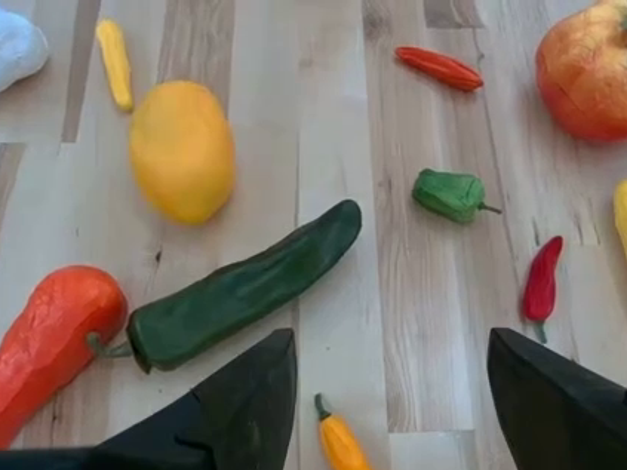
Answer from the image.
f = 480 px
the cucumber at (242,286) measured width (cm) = 2.9
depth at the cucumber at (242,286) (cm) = 22.9
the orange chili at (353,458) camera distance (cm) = 22.2
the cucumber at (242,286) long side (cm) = 12.2
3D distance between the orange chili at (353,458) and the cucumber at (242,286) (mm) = 95
